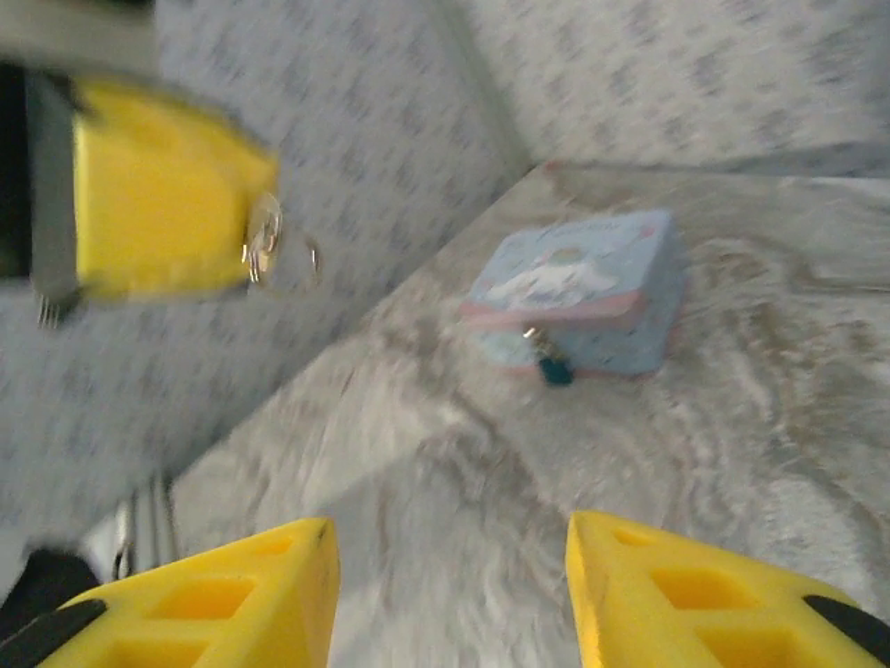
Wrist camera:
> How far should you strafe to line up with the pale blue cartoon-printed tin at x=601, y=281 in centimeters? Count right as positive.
+12.3
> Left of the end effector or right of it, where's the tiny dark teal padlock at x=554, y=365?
right
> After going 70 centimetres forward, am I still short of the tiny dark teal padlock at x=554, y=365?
Nope.
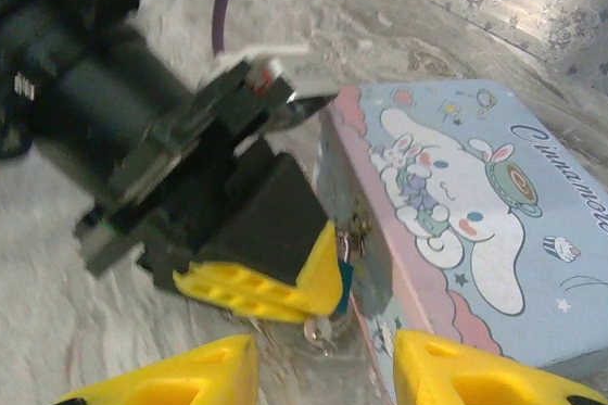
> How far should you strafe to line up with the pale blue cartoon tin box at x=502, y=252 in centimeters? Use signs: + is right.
+7.7
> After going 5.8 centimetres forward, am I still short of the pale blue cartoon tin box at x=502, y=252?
Yep.
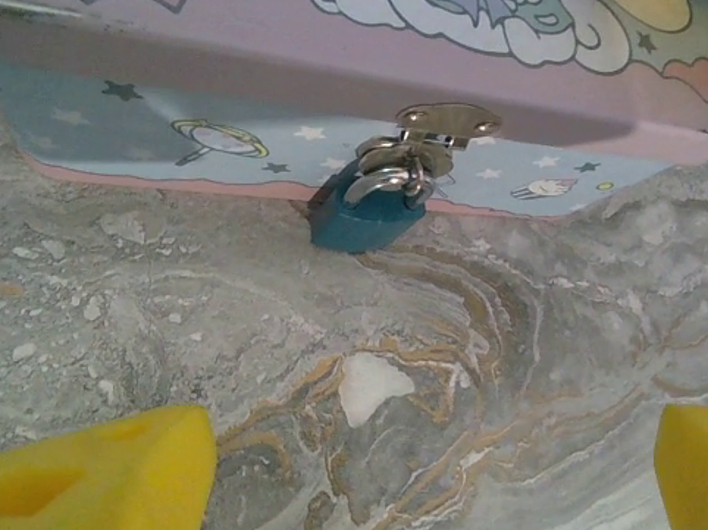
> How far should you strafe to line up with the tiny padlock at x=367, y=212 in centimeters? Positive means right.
-1.7
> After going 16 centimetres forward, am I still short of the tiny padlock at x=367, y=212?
Nope.
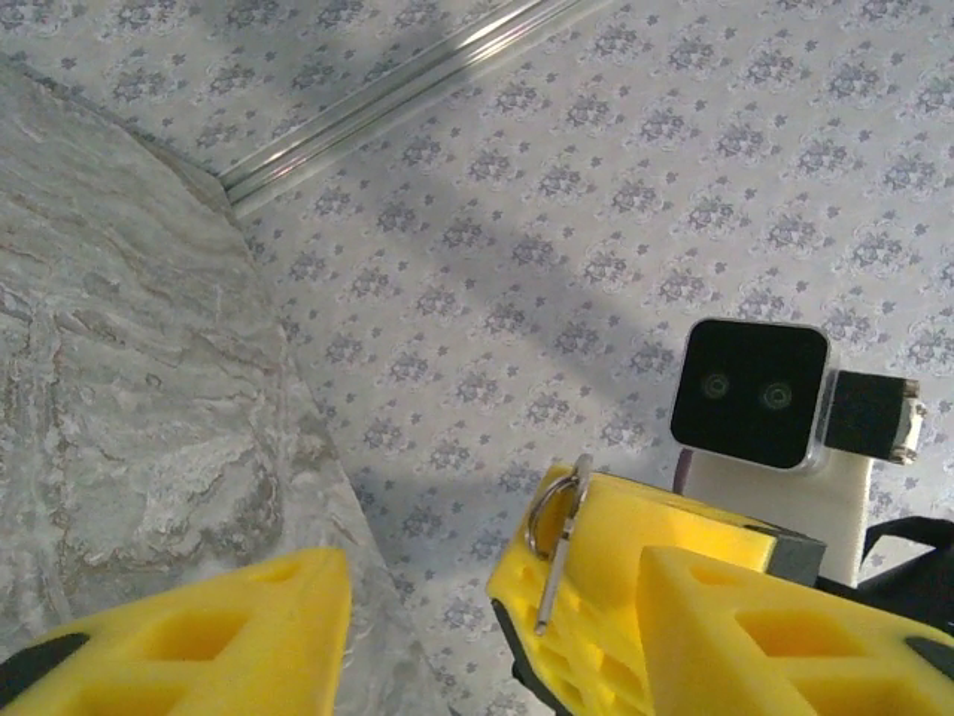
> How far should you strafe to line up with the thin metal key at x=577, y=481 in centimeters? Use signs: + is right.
+1.5
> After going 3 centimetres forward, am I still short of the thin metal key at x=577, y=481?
Nope.
